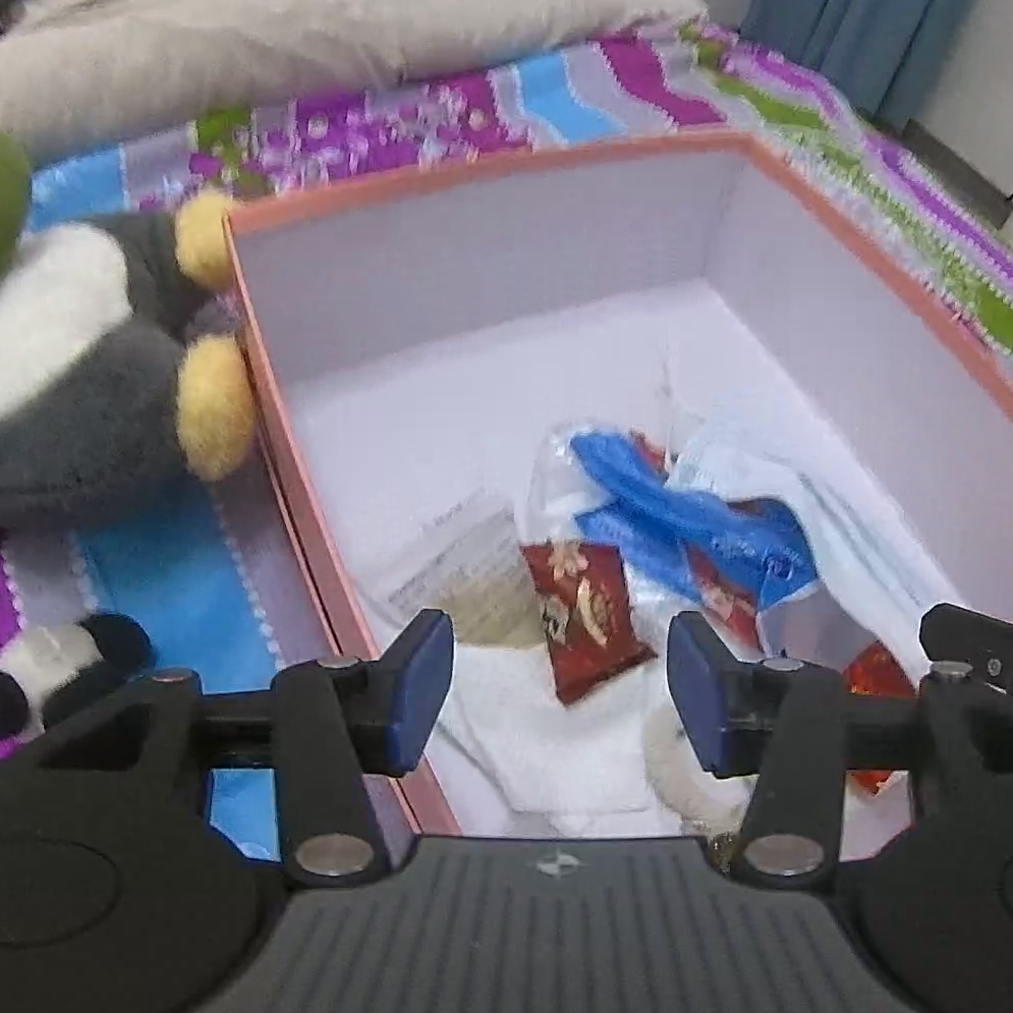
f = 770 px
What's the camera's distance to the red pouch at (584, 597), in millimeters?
Depth: 297 millimeters.
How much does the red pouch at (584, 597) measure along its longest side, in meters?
I'd put the red pouch at (584, 597) at 0.060 meters.
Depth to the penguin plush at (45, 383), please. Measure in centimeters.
25.6 centimeters or so.
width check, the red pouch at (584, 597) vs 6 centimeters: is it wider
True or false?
False.
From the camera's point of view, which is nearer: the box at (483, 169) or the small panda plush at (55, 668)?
It's the small panda plush.
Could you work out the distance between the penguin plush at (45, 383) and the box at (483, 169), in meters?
Approximately 0.226 meters.
